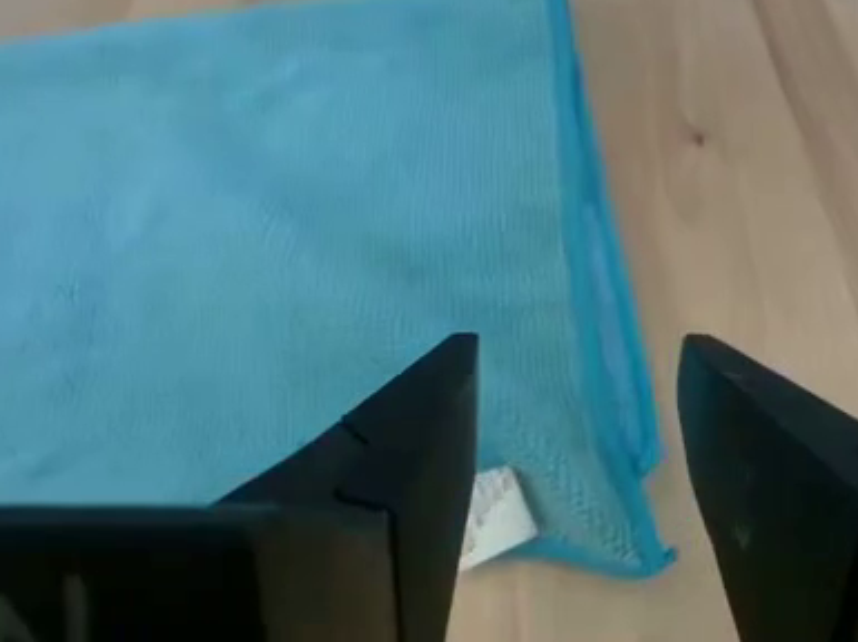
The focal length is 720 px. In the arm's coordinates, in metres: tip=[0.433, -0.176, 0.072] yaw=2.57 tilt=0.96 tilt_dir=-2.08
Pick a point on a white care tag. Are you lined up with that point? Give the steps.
White care tag: at (500, 529)
Where the gripper would land if it went straight down: (586, 507)
Gap right in the picture ~ -0.020 m
Gap up in the picture ~ -0.004 m
Picture right, in the arm's axes = (cos(yaw), sin(yaw)) = (cos(2.57), sin(2.57)) = (-0.841, 0.541)
Picture up, in the arm's axes = (-sin(yaw), cos(yaw)) = (-0.541, -0.841)
Move = gap right * picture right + gap up * picture up = -0.020 * (-0.841, 0.541) + (-0.004) * (-0.541, -0.841) = (0.019, -0.007) m
Target = tip + move = (0.433, -0.176) + (0.019, -0.007) = (0.452, -0.183) m
Length of the move = sqrt(0.019**2 + (-0.007)**2) = 0.02025 m
Lined up (within 0.02 m)? 0.02025 >= 0.02, so no
